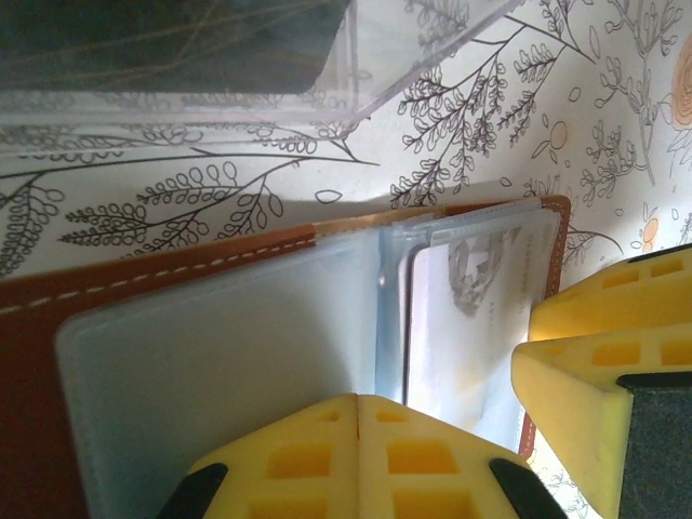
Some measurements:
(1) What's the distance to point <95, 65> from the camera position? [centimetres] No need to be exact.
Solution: roughly 6 centimetres
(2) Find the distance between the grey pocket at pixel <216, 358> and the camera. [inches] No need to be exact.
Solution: roughly 3 inches
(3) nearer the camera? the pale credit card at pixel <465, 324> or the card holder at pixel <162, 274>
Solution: the card holder
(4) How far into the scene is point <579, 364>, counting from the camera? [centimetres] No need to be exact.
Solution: roughly 10 centimetres
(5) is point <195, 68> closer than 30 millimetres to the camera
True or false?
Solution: false
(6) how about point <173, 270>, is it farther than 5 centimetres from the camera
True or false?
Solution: true
